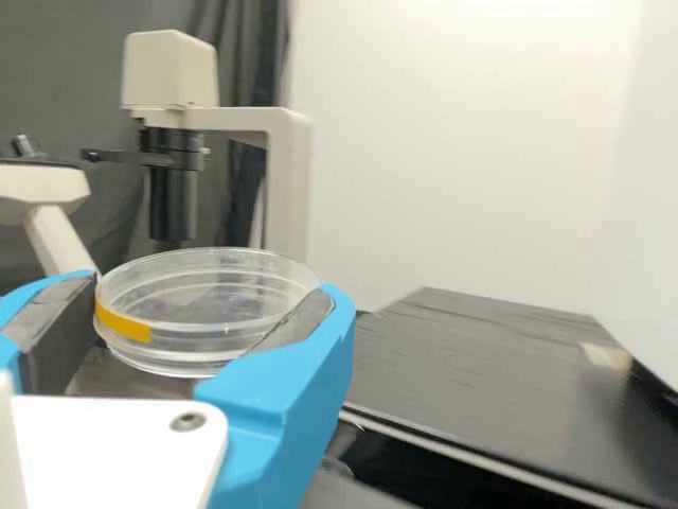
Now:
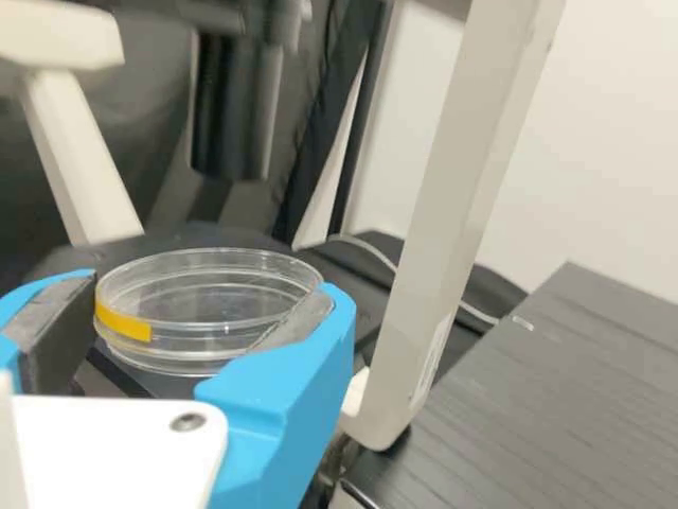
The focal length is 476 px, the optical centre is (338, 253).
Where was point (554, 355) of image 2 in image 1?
[394, 325]
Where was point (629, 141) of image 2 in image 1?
[455, 200]
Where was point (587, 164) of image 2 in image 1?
[433, 222]
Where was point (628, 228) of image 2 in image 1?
[472, 261]
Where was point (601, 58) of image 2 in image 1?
[422, 149]
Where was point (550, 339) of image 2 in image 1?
[394, 319]
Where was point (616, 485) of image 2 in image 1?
[413, 365]
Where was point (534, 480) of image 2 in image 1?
[364, 367]
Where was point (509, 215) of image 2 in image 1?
[391, 270]
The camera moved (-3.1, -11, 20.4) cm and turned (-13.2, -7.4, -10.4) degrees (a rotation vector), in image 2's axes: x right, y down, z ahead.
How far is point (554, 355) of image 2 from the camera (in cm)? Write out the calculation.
Same point in image 1: (394, 325)
Lens distortion: small
With the camera's turn undone = (394, 325) rotated by (13.2, 7.4, 10.4) degrees = (452, 230)
Parallax in y = 230 - 355 = -125 px
Pixels from centre = 230 - 253 = -23 px
Depth = (focal length · move down - pixels from centre · move ahead) / parallax = (476 · (-11) - (-23) · 20.4) / (-125) = (-5236 - (-469.2)) / (-125) = -4766.8 / (-125) = 38.1 cm
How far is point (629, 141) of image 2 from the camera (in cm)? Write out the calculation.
Same point in image 1: (455, 200)
Lens distortion: small
With the camera's turn undone = (455, 200) rotated by (13.2, 7.4, 10.4) degrees = (550, 110)
Parallax in x = 550 - 629 = -79 px
Pixels from centre = 550 - 338 = 212 px
Depth = (focal length · move right - pixels from centre · move ahead) / parallax = (476 · (-3.1) - 212 · 20.4) / (-79) = (-1475.6 - 4324.8) / (-79) = -5800.4 / (-79) = 73.4 cm
